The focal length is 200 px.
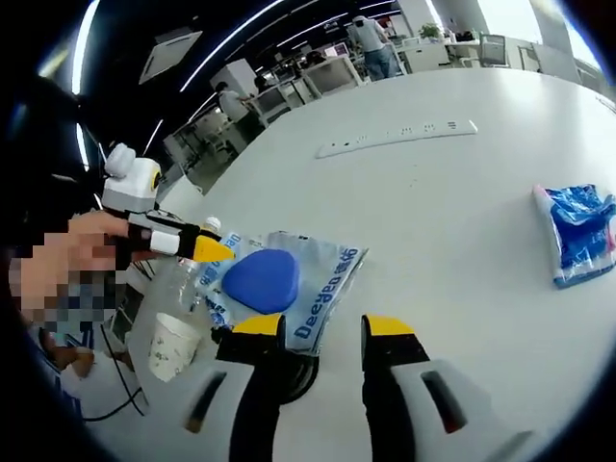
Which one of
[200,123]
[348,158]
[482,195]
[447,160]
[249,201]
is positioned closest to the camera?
[482,195]

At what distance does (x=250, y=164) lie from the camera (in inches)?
22.32

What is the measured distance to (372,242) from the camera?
194 millimetres

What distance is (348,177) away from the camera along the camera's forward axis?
0.28m

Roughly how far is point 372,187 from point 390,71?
2.52m

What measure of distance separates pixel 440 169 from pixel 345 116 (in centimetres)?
35.2

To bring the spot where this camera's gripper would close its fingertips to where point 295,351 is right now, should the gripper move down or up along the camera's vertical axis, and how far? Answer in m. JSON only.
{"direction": "down", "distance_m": 0.030}

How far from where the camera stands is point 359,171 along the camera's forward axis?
281 millimetres

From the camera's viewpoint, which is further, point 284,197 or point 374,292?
point 284,197

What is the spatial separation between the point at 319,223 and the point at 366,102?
1.469ft

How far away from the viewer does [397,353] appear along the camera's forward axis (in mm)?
67

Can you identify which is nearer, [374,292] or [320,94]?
[374,292]

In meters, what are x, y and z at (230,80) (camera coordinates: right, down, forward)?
(-2.410, -3.953, 4.165)

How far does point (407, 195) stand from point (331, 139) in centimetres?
25.8

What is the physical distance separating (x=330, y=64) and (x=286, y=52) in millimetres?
1743

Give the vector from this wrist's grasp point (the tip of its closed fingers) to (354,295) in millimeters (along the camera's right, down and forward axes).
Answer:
(20, 6, 38)

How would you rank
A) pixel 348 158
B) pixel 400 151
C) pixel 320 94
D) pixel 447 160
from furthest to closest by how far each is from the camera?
1. pixel 320 94
2. pixel 348 158
3. pixel 400 151
4. pixel 447 160

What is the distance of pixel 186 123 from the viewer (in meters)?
4.16

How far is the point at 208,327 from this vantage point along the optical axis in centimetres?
21.3

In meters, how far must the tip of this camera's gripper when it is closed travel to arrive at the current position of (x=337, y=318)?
0.04

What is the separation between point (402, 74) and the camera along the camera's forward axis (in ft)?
6.44

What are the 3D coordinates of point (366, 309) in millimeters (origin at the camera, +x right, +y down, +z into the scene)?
(39, 69, 152)

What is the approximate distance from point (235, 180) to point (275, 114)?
2.43 m

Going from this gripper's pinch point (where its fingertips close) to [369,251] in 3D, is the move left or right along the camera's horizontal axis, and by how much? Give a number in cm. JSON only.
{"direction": "right", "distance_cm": 3.7}

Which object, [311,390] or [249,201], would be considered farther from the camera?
[249,201]

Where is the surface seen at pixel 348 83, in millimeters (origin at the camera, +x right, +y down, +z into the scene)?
(277, -1276, 1505)

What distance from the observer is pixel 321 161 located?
1.172 feet
